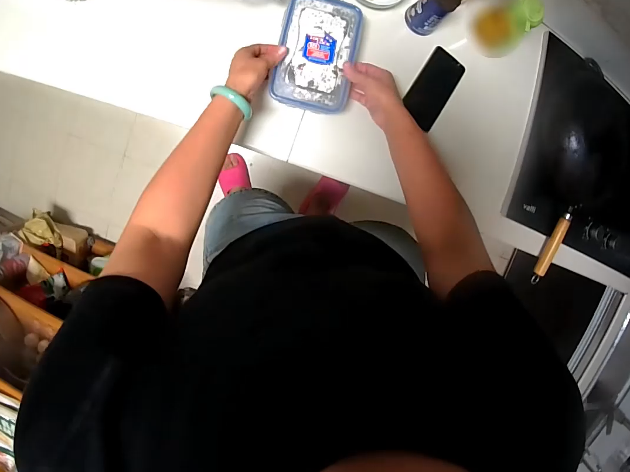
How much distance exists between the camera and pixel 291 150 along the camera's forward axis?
2.046 feet

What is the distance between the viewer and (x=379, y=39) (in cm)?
61.1

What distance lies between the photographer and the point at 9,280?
84.6 centimetres

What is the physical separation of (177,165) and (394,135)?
0.300 metres

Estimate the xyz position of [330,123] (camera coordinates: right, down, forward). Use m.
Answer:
(0.030, -0.200, 0.618)

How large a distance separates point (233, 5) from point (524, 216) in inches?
29.22

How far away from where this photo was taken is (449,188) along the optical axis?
0.448 metres

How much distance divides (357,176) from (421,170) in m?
0.202

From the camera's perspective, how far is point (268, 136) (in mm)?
610

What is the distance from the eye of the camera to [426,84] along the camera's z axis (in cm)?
85.7

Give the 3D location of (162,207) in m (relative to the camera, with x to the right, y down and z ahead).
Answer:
(-0.166, -0.029, 0.366)

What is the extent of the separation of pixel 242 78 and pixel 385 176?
0.327m

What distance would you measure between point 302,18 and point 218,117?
236 millimetres

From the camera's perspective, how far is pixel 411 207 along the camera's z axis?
470 millimetres

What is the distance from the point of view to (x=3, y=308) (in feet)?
2.353

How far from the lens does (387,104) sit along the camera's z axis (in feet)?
1.596

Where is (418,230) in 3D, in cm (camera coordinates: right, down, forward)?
(13.9, -0.6, 46.8)

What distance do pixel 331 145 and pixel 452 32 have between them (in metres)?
0.409
